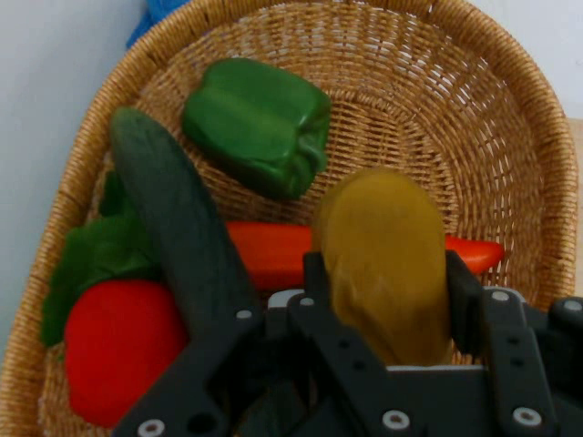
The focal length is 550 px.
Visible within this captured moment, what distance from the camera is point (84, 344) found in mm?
271

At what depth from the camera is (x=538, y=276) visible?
272 millimetres

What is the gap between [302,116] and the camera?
30.2 centimetres

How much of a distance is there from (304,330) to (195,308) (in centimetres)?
12.9

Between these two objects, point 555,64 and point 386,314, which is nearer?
point 386,314

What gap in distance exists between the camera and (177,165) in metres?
0.266

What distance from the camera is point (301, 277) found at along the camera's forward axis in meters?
0.303

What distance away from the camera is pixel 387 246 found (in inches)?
7.01

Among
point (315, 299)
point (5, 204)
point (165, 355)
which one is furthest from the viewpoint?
point (5, 204)

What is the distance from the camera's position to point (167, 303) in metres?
0.281

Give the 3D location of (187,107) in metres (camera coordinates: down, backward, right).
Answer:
(-0.064, -0.321, -0.061)

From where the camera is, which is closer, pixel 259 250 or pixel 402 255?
pixel 402 255

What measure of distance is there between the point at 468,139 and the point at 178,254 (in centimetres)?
19.1

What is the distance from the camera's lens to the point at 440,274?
0.176 meters

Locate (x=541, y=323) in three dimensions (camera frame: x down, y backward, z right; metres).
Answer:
(0.028, -0.146, 0.065)

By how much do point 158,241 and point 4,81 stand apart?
0.831 ft

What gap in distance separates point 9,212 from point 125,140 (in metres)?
0.207

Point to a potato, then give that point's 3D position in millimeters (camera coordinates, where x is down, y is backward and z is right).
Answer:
(383, 259), at (13, -176, 29)
